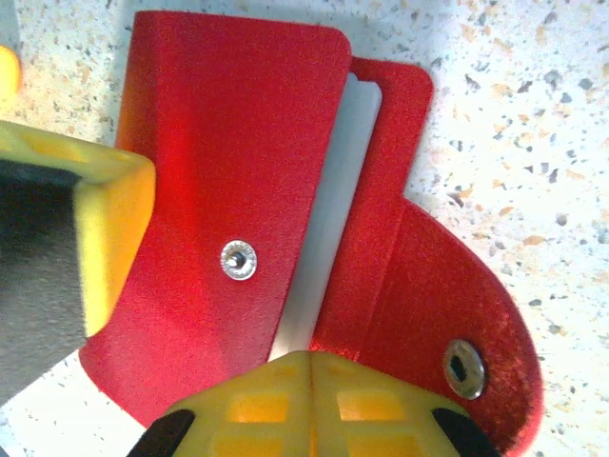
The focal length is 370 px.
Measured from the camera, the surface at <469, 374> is 7.1 centimeters away.
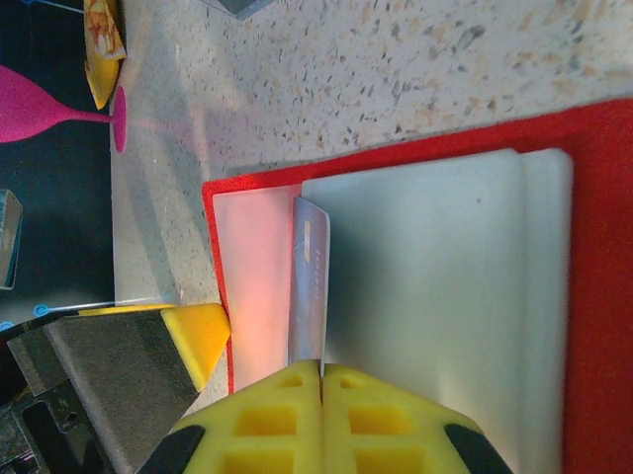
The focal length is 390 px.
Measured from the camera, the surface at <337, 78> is 11.3 centimeters away.
